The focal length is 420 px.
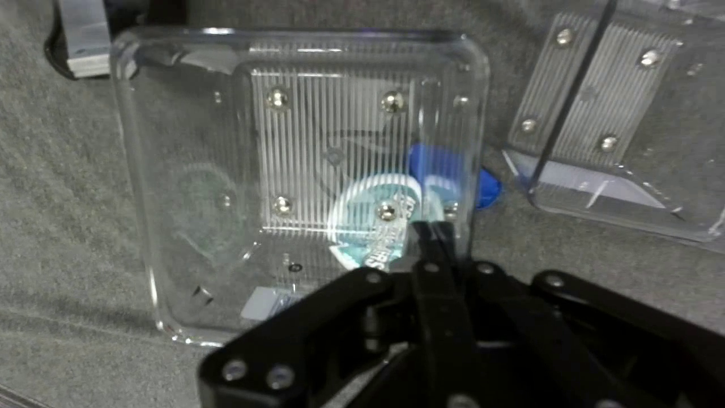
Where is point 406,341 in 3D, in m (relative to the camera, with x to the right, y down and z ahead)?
(0.013, 0.041, 0.126)

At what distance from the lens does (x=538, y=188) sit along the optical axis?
0.884 feet

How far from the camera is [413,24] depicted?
0.230m

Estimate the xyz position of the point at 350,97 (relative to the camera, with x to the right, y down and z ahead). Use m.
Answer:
(-0.006, -0.050, 0.190)

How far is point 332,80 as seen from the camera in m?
0.187

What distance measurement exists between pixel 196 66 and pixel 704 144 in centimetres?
29.8

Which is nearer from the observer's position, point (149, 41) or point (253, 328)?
point (253, 328)

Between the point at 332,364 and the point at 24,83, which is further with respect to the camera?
the point at 24,83

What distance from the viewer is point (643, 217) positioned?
282mm

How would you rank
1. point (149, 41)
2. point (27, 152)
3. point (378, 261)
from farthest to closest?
1. point (27, 152)
2. point (378, 261)
3. point (149, 41)

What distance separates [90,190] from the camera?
265 millimetres

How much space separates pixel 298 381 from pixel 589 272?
0.277 metres

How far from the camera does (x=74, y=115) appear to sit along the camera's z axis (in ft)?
0.806

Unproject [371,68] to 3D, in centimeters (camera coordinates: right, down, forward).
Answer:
(0.4, -6.0, 18.2)

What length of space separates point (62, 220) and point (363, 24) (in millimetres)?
231

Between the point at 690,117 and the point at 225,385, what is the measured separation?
298 millimetres

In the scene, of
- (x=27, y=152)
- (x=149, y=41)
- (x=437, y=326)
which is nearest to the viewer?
(x=437, y=326)

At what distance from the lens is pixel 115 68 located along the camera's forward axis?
0.547 feet

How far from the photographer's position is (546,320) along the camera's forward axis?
9.5 centimetres

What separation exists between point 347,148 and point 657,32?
0.188m

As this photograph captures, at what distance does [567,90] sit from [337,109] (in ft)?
0.472

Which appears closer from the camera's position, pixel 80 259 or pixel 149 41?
pixel 149 41

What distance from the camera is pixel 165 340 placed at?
12.50 inches
